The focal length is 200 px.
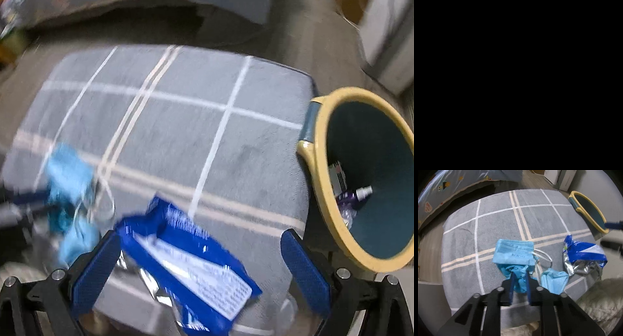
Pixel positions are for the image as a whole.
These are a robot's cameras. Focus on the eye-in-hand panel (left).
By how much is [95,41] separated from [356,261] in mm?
1110

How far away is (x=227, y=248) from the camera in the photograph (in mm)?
191

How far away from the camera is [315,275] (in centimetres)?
6.8

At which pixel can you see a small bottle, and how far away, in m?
(356, 194), 0.334 m

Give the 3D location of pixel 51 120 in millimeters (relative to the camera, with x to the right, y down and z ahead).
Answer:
(-267, -87, 263)

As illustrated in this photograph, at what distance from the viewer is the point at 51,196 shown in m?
0.190

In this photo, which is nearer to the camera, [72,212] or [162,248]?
[162,248]

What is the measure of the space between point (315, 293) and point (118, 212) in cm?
21.0

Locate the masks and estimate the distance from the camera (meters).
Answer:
(70, 186), 0.196 meters

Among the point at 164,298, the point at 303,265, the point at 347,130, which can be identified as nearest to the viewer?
the point at 303,265

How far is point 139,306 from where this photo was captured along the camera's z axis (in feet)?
0.559

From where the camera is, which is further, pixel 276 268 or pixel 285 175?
pixel 285 175

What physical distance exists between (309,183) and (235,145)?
0.098 metres

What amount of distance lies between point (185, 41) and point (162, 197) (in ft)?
2.145

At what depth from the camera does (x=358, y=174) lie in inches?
13.65

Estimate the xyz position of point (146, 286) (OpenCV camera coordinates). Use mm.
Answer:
(-62, 123, 175)

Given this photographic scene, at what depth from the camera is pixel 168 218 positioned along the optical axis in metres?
0.195

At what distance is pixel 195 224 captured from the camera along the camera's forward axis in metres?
0.202

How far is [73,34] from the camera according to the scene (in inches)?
29.55

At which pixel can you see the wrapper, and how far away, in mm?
(190, 267), 146 mm
